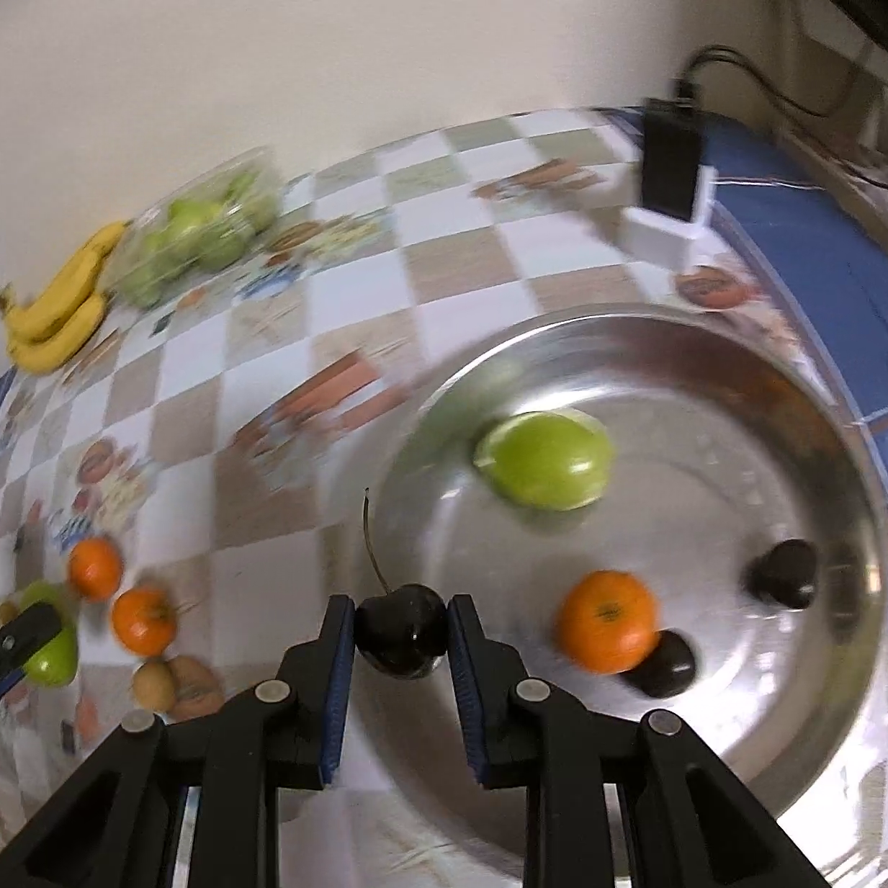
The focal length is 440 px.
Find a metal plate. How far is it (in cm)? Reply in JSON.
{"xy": [731, 463], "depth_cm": 15.7}
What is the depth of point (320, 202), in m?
0.324
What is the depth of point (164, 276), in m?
0.329
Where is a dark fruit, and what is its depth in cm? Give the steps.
Pixel: (399, 629)
Opposite edges: (401, 586), (401, 678)
Span in the image = 678 - 586 = 92 px
Actual span ~ 2.5 cm
Distance = focal length * actual span / span in the image = 440 * 2.5 / 92 = 12.0 cm
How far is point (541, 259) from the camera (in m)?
0.229
